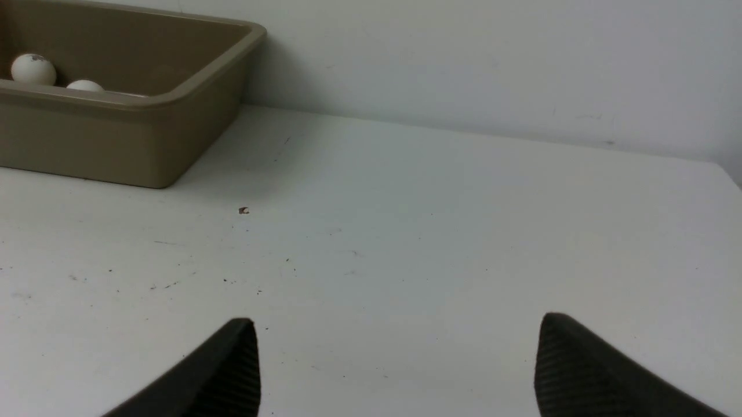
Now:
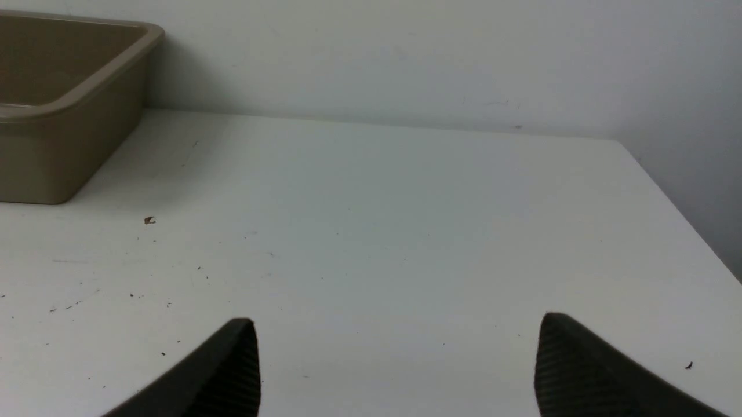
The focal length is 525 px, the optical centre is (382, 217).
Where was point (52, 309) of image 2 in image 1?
[152, 286]
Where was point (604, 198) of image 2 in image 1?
[706, 222]
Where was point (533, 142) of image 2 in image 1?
[628, 158]
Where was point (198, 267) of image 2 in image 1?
[286, 259]
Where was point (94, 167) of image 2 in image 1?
[196, 157]
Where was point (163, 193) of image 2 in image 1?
[256, 186]
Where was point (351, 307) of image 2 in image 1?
[432, 312]
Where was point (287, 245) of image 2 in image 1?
[371, 245]
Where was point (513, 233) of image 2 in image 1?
[604, 252]
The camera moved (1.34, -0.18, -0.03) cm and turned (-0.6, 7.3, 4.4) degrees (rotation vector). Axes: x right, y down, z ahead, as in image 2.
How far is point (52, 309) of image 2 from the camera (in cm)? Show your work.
Match in image 1: (152, 286)
Lens distortion: small
Corrected for the turn = (152, 286) rotated by (0.6, -7.3, -4.4) degrees = (74, 306)
Parallax in x = 74 - 52 = 22 px
Pixels from centre = 74 - 382 = -308 px
Depth = (focal length × move right - pixels from centre × move ahead) / parallax = (525 × 1.34 - (-308) × (-0.03)) / 22 = (703.5 - 9.24) / 22 = 694.26 / 22 = 31.6 cm
